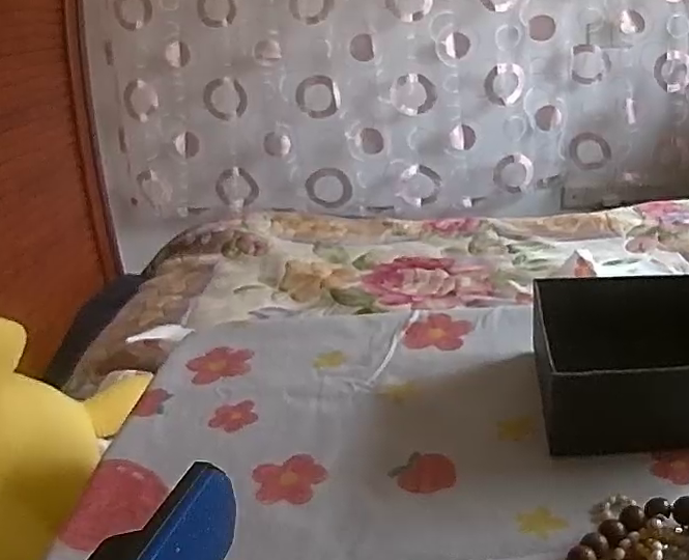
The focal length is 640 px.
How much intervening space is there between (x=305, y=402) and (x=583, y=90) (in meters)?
1.92

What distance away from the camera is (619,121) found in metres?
2.01

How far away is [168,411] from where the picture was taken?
16.88 inches

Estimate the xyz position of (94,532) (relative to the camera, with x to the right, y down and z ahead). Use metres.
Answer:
(-0.146, 0.137, 0.319)

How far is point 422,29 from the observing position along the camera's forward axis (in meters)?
1.97

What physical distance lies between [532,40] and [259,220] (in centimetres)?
113.4

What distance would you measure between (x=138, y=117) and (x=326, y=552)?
6.893ft

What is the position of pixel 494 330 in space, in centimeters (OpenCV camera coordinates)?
(11.3, 3.8, 47.4)

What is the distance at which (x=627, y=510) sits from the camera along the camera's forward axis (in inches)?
10.53

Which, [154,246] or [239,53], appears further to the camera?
[154,246]

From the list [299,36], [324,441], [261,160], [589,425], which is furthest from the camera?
[261,160]

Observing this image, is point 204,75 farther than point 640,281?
Yes

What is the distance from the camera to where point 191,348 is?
0.51 metres

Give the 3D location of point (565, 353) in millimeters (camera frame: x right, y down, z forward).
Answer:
(150, 51, 415)

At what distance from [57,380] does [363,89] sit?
143.4 cm

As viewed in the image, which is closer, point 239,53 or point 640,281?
point 640,281

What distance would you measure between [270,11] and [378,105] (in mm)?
487

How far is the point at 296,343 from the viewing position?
494mm

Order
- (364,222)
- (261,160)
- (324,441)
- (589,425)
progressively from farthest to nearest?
(261,160), (364,222), (324,441), (589,425)

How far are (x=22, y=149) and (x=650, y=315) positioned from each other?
1.02 metres

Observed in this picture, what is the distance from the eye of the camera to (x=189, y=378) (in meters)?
0.47

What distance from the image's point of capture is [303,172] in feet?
7.15

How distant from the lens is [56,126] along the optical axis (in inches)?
44.23
